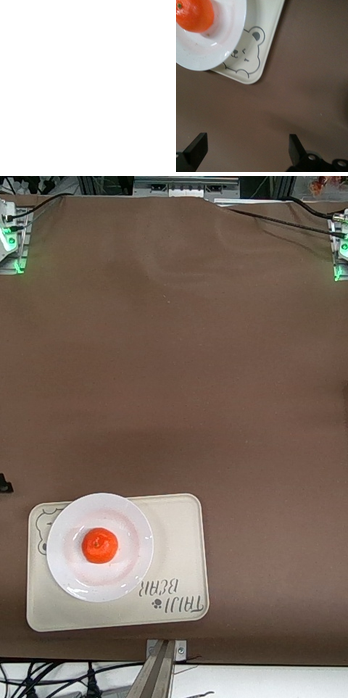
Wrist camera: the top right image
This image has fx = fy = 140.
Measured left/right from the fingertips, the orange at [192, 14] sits 10.2 centimeters to the left.
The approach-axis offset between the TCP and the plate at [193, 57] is 15.6 centimeters.
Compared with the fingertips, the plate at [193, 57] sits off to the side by 13.2 centimeters to the left.
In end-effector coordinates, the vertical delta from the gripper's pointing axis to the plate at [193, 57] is 10.7 centimeters up.
